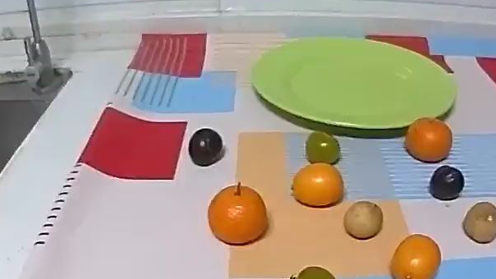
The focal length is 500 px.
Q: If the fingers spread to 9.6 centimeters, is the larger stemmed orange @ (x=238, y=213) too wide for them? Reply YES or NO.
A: NO.
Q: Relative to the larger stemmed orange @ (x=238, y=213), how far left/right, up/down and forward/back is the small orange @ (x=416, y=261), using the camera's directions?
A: 10.8 centimeters to the right, 2.7 centimeters down, 3.8 centimeters back.
